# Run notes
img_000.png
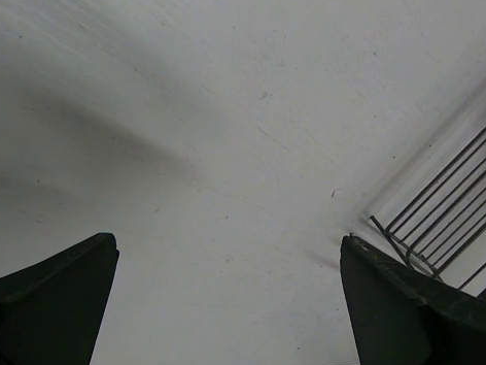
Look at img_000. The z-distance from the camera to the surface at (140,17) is 6.2 in.
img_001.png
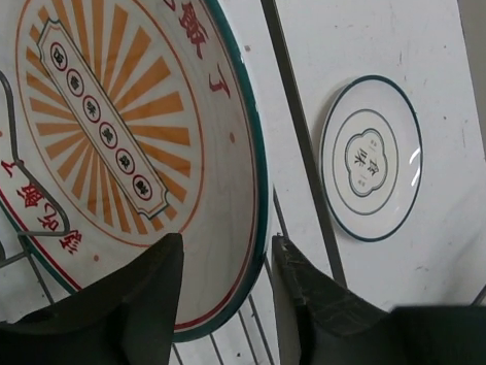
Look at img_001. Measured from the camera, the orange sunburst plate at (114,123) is 7.2 in away.
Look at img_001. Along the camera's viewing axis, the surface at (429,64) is 21.1 in out.
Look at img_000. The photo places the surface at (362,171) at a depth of 12.0 in.
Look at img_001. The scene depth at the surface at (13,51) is 7.9 in.
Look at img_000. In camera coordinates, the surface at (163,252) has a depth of 9.6 in.
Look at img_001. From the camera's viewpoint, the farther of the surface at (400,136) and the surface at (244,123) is the surface at (400,136).
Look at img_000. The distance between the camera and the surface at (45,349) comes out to 3.8 in.
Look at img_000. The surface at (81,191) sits 7.5 in from the camera.
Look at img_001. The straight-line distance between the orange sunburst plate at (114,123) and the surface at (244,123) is 2.9 in.
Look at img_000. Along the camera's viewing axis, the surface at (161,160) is 8.0 in out.
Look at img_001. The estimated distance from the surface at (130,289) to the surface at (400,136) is 18.4 in.
